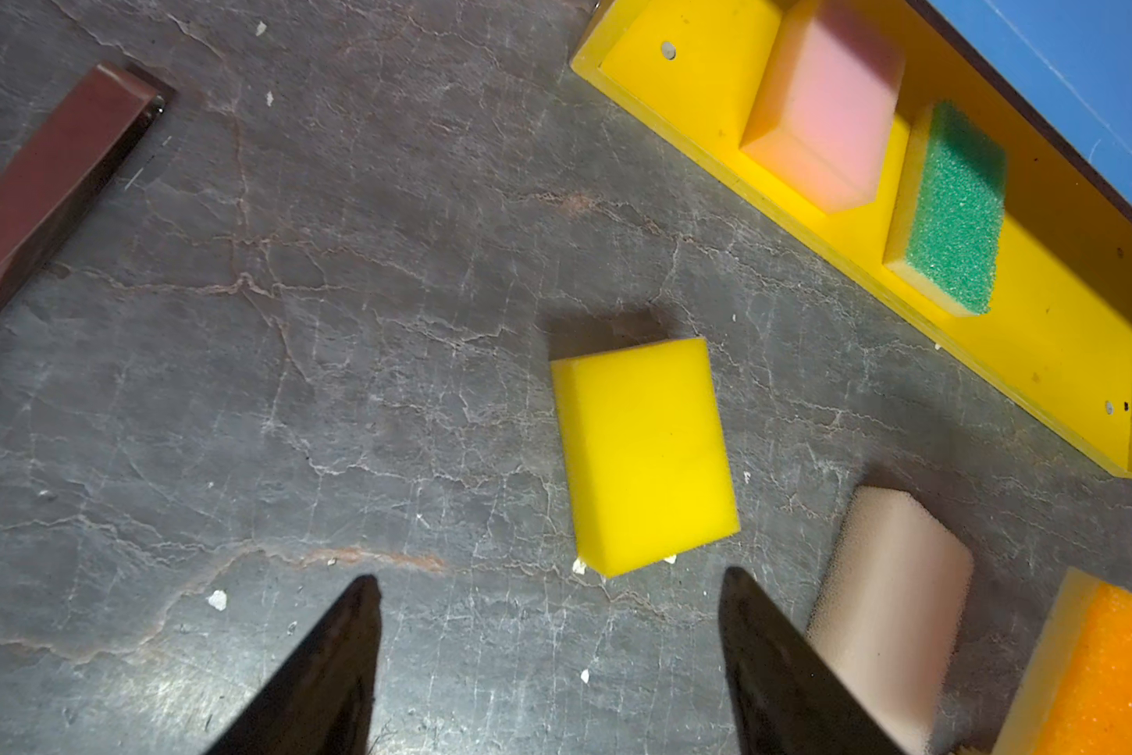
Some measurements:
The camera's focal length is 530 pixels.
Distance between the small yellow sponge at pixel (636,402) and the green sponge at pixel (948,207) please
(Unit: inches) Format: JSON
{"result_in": 9.8}
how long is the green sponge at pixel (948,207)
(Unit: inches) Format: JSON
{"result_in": 4.6}
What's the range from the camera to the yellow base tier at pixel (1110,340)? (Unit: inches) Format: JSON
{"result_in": 16.1}
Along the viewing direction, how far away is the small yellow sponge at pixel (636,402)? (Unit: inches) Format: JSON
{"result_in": 9.1}
